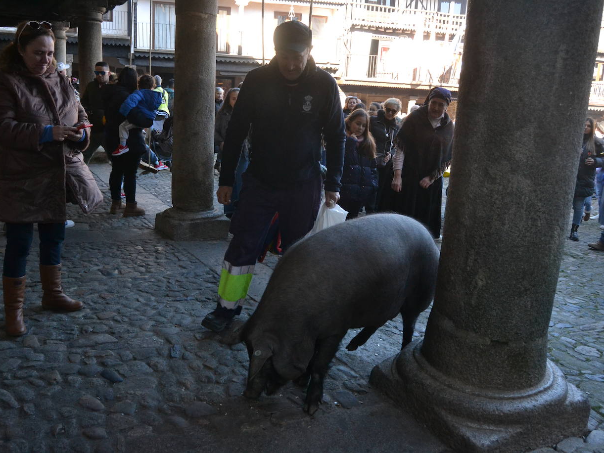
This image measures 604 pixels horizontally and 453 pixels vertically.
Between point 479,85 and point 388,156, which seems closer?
point 479,85

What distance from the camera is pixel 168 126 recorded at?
42.9ft

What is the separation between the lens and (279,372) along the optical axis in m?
2.74

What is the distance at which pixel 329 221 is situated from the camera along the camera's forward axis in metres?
4.01

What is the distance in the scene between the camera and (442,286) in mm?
2983

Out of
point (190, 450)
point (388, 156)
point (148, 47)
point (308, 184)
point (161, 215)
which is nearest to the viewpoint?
point (190, 450)

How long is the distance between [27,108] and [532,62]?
2.89 metres

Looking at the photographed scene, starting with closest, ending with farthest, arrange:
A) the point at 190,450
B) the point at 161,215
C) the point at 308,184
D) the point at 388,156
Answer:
the point at 190,450
the point at 308,184
the point at 161,215
the point at 388,156

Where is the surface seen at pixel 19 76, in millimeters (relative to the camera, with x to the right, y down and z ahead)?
(-1747, -924, 3538)

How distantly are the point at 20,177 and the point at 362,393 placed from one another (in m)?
2.48

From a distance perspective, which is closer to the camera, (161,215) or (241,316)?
(241,316)

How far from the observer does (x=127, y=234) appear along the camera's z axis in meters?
6.55

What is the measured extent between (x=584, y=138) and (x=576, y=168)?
8006mm

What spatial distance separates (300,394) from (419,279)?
956mm

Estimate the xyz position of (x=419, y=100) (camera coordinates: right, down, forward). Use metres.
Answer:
(6.23, -6.73, 31.05)

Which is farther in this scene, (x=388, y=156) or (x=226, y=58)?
(x=226, y=58)

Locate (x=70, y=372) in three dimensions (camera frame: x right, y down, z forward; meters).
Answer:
(-1.30, 0.82, 3.22)

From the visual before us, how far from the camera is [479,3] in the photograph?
265cm

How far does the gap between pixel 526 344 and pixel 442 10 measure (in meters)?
32.1

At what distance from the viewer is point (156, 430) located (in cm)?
275

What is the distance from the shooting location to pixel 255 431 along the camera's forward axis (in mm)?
2790

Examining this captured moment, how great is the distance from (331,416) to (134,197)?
17.3 ft

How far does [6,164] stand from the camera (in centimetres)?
357
